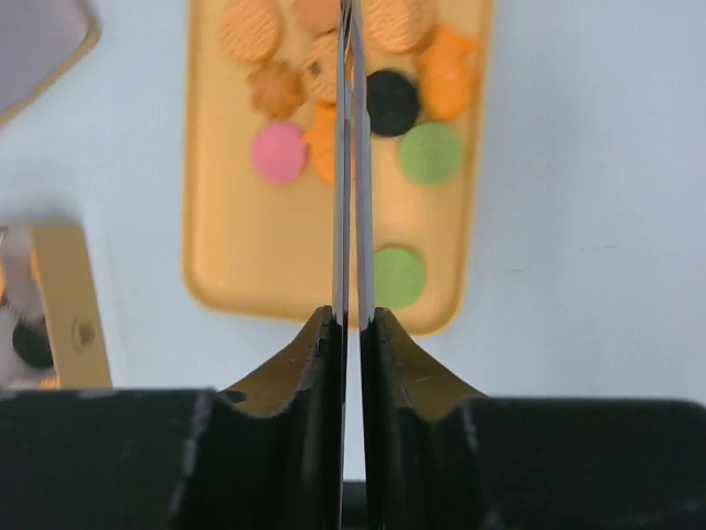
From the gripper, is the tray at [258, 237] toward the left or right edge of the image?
Left
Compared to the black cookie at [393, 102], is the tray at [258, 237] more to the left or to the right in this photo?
Left
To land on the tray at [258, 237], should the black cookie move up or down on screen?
Down
